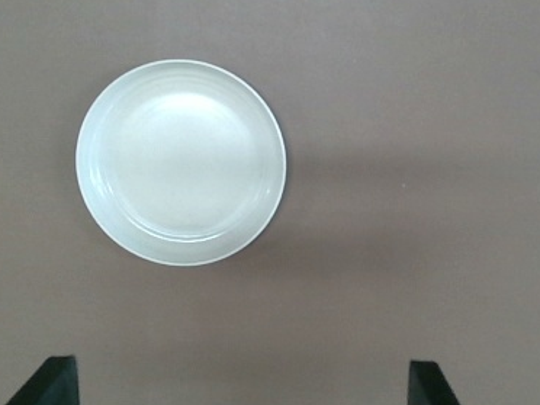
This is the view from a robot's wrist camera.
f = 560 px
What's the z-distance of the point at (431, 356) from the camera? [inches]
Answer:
23.6
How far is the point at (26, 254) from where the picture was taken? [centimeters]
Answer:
58.3
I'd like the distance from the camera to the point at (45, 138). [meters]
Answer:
0.553
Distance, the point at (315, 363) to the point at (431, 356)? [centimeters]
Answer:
12.3
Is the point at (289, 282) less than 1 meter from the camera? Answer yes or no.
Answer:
yes
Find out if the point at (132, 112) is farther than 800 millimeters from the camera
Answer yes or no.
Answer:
no
